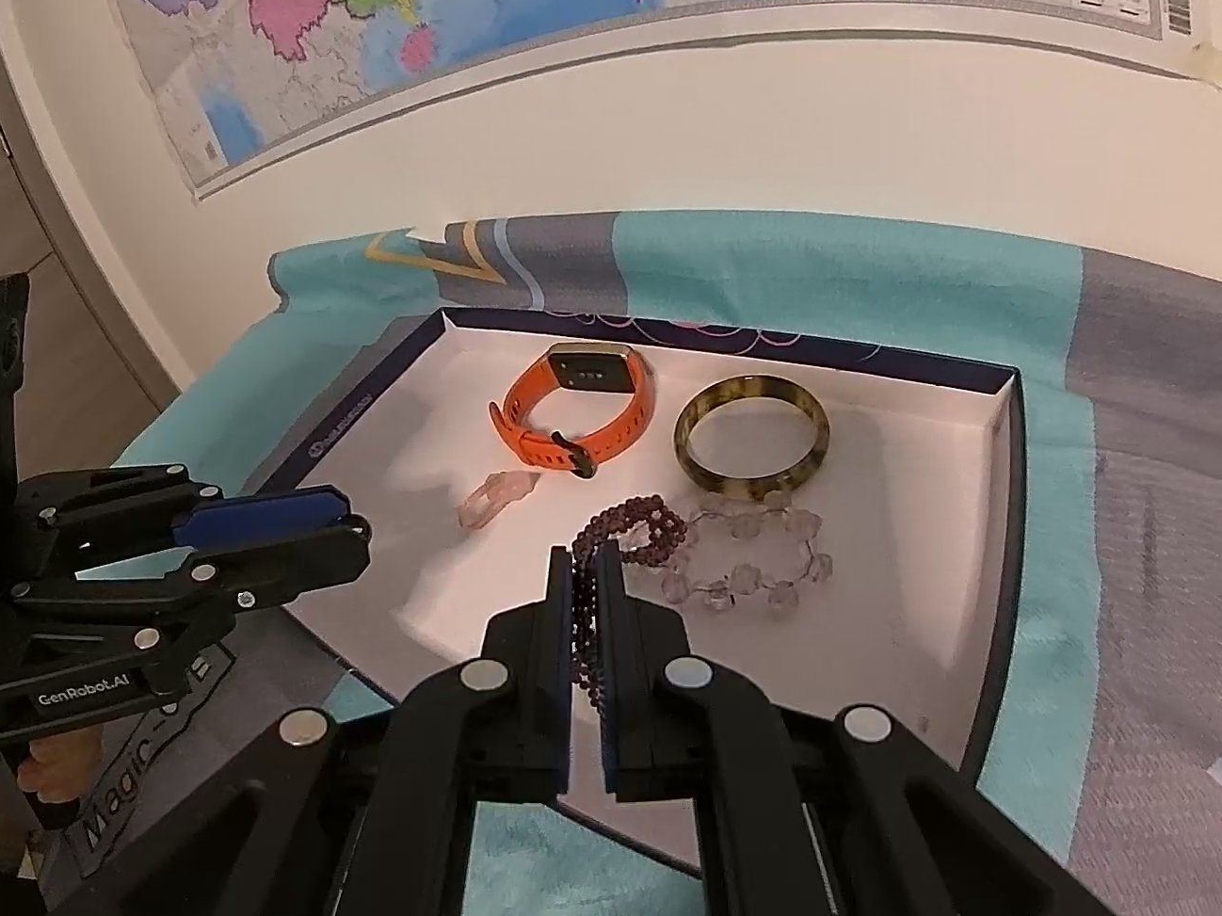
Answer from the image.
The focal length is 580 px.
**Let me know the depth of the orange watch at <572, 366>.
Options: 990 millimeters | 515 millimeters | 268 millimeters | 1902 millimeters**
268 millimeters

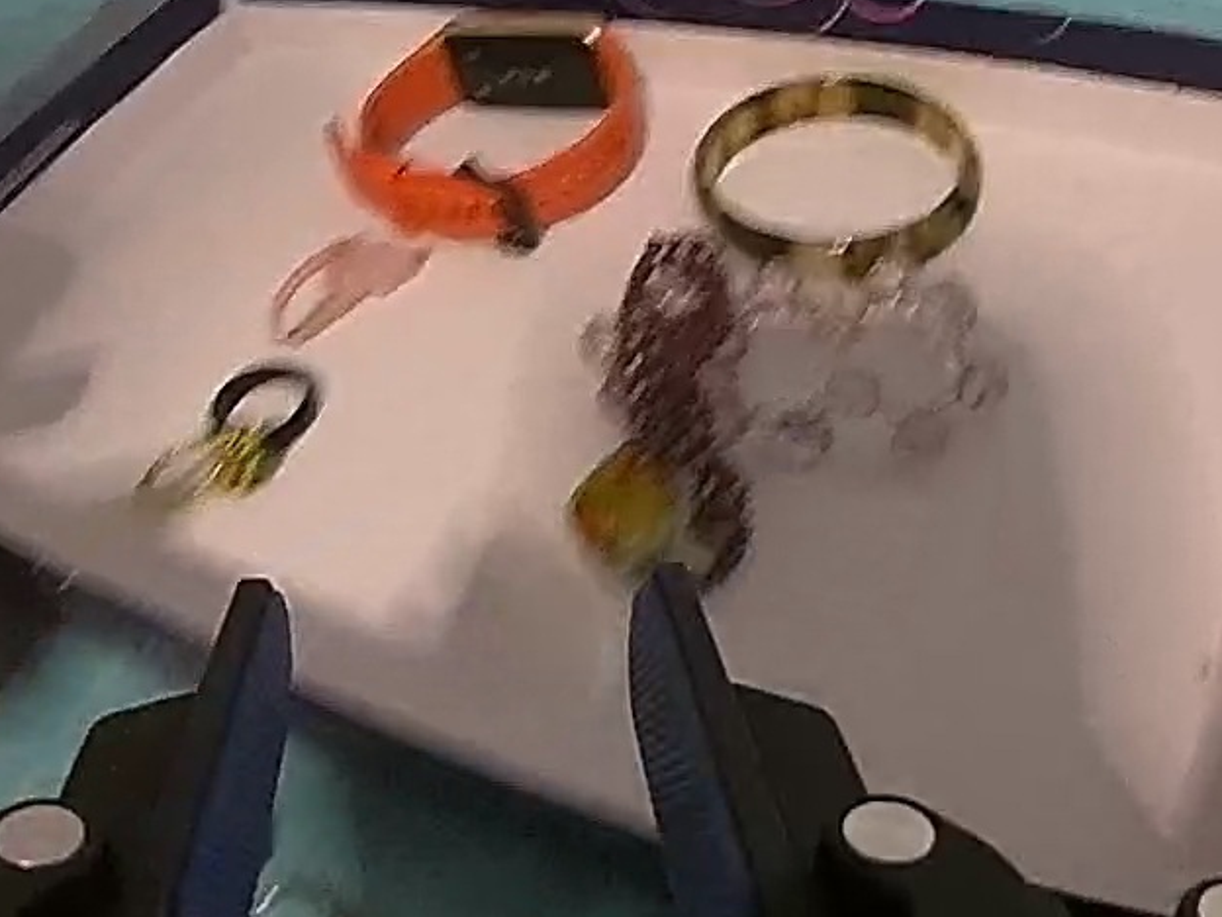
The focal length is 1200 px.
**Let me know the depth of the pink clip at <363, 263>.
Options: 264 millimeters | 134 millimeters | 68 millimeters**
264 millimeters

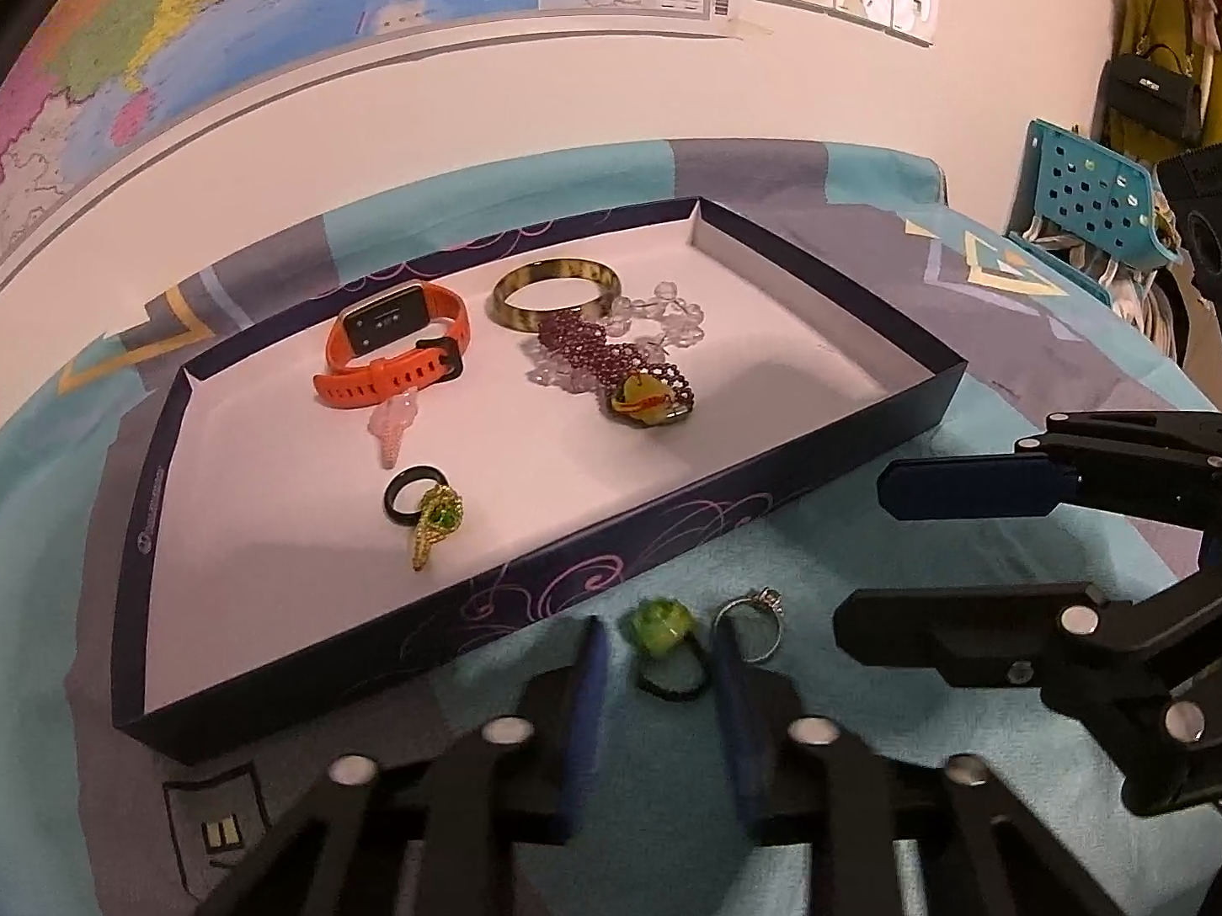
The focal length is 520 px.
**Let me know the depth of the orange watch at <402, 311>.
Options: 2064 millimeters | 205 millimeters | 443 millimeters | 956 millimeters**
205 millimeters

